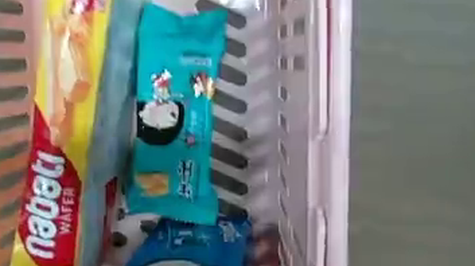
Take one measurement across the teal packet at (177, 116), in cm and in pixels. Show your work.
Actual size ~ 12.0 cm
Edge pixels: (172, 216), (184, 16)
Size in the image = sqrt((184 - 172)**2 + (216 - 16)**2) = 200 px
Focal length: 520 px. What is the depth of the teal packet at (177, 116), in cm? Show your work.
Depth = focal length * actual size / size in the image = 520 * 12.0 / 200 = 31.2 cm
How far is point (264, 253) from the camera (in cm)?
35.3
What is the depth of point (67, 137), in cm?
24.6
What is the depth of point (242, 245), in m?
0.301
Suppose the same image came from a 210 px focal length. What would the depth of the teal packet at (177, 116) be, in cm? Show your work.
Depth = focal length * actual size / size in the image = 210 * 12.0 / 200 = 12.6 cm
